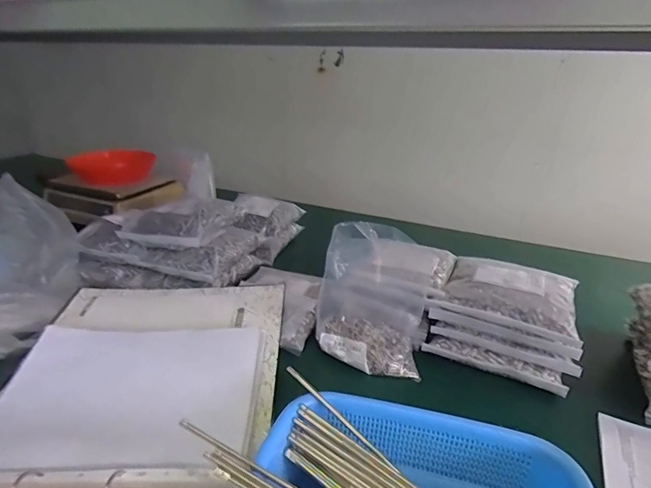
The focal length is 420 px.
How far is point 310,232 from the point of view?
1.165m

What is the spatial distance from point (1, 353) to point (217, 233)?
1.197 feet

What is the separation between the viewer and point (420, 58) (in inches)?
86.75

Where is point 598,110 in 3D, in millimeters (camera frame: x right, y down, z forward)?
(1107, -541, 1688)

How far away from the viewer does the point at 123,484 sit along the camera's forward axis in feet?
1.255

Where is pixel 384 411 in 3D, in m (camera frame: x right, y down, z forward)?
(0.064, 0.182, 0.452)

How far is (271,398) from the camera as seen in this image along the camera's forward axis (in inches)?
20.87

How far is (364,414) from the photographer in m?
0.458

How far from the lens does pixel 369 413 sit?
0.456m

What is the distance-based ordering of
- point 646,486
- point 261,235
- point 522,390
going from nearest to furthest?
point 646,486 → point 522,390 → point 261,235

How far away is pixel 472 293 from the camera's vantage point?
60.8 cm

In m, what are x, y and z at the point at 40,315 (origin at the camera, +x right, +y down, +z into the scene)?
(-0.408, 0.103, 0.596)

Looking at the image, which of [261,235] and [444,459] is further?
[261,235]

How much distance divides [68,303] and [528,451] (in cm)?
63.6

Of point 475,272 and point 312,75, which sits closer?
point 475,272

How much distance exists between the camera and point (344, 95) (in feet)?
6.745

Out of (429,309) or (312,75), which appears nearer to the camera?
(429,309)

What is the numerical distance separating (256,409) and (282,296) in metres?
0.209

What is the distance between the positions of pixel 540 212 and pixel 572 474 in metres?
1.826

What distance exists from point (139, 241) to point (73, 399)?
0.336 meters

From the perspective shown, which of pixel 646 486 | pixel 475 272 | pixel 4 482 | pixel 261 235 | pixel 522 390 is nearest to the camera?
pixel 4 482

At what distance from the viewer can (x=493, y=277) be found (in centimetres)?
63.4

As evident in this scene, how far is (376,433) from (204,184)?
64.3 cm
